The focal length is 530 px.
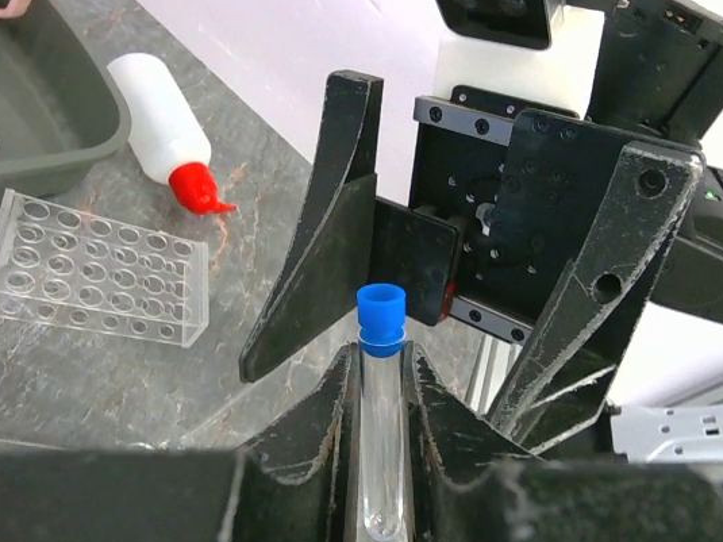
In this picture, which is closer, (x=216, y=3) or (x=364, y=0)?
(x=364, y=0)

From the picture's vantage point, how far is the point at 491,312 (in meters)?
0.215

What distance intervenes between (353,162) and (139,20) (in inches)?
19.95

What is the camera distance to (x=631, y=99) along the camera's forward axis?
0.713 ft

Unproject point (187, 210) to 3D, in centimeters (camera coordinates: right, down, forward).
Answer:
(-15.1, -5.3, 47.3)

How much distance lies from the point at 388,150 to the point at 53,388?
438mm

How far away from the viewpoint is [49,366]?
332 mm

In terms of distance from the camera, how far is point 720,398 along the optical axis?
641 millimetres

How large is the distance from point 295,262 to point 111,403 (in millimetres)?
216

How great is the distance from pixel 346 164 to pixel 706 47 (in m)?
0.150

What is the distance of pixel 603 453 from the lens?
1.225ft

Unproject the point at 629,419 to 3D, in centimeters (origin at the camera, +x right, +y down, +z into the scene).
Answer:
(19.8, 11.0, 37.7)

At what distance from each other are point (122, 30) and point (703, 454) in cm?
63.8

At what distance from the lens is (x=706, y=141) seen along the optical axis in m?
0.513

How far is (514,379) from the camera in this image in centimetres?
15.3

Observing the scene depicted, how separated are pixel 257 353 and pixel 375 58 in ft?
1.582

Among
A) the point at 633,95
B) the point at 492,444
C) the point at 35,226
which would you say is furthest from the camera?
the point at 35,226

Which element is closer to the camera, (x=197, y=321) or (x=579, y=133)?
(x=579, y=133)

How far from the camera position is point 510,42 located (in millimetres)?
177

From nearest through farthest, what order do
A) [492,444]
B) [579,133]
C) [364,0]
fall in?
[492,444]
[579,133]
[364,0]

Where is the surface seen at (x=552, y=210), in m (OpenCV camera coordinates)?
(0.066, -0.021, 0.180)

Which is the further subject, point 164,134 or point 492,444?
point 164,134

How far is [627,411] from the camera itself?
1.256 feet
